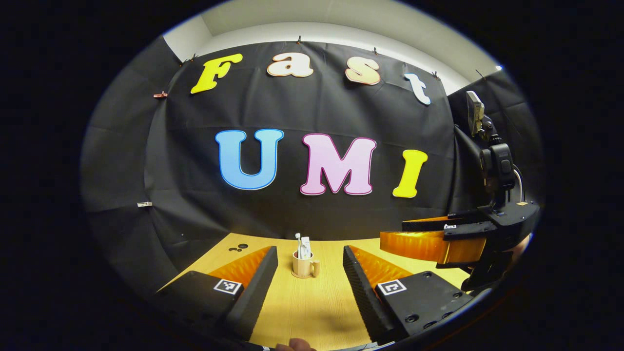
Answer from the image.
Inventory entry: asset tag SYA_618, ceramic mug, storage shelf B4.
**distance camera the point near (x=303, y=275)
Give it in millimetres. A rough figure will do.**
I'd estimate 507 millimetres.

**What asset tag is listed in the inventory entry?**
SYA_618

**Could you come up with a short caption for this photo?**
A gripper reaches toward a mug beneath a colourful "Fast UMI" sign.

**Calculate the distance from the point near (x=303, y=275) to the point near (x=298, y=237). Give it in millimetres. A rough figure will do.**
186 millimetres

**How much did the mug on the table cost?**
The photo can't tell me that.

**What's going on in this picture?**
A fisheye view shows black gripper jaws with orange sides over a wooden table with a mug on it, in front of a black backdrop with colourful letters spelling "Fast UMI".

